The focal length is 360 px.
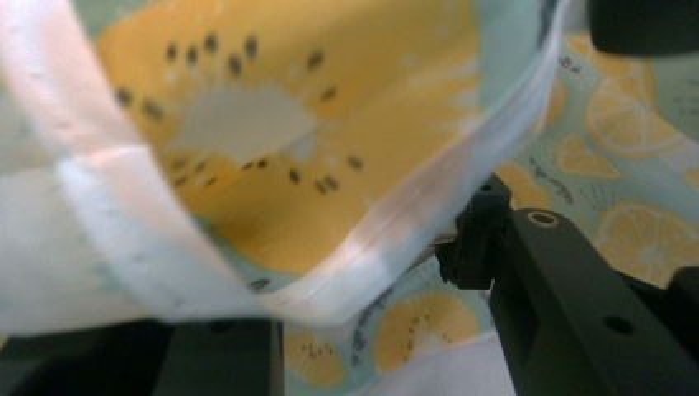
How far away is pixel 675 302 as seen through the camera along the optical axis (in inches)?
2.63

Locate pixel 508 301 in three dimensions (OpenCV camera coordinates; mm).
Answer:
(37, 24, 84)

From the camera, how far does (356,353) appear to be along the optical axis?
0.434 feet

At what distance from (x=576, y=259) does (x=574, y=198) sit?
12.5 centimetres

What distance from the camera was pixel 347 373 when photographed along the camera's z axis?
0.423 feet

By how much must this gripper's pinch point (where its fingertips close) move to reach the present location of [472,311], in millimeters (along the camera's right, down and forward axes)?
(46, 52, 41)

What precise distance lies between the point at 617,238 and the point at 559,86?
0.083 m

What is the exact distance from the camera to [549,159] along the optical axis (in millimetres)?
179

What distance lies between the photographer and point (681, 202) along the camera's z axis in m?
0.171

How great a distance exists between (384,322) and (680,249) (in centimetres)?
14.5

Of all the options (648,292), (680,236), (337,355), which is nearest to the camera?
(648,292)

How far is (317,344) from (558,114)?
0.539 ft

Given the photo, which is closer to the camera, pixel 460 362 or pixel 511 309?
pixel 511 309

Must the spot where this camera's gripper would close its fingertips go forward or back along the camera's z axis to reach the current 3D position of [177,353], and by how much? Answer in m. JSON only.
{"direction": "back", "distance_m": 0.058}

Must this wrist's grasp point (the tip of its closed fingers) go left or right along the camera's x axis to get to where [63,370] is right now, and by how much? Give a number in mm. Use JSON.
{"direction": "left", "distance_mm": 43}

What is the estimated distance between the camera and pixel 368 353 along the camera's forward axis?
133 millimetres

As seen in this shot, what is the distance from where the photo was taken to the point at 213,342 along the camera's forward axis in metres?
0.052

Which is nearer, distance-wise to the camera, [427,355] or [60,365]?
[60,365]

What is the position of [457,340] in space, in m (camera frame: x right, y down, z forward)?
(0.044, 0.058, 0.145)

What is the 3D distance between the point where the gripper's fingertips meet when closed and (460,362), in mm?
88

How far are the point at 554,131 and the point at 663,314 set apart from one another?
0.135 m

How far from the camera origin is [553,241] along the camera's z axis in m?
0.075

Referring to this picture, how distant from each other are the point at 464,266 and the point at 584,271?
0.031 meters

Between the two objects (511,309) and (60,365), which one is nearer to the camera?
(60,365)

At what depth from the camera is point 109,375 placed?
54 mm

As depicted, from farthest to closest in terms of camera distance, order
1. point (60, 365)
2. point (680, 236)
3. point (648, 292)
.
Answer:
point (680, 236)
point (648, 292)
point (60, 365)

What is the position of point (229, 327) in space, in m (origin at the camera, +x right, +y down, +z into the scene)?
(-0.018, 0.020, 0.055)
